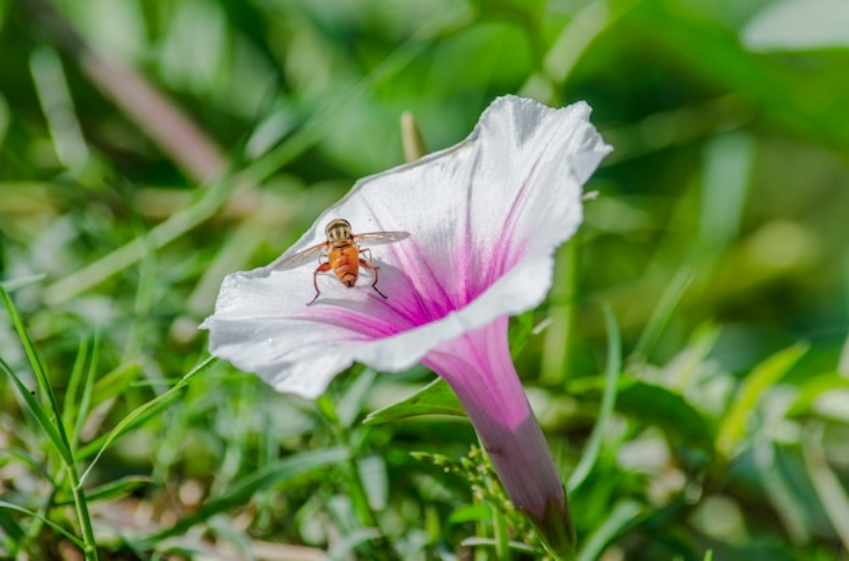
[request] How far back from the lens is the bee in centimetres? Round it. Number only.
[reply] 22
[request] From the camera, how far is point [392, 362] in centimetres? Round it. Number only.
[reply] 18
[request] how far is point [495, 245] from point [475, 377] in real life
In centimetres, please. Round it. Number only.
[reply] 2
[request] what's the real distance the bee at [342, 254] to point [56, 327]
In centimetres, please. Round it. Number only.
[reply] 9
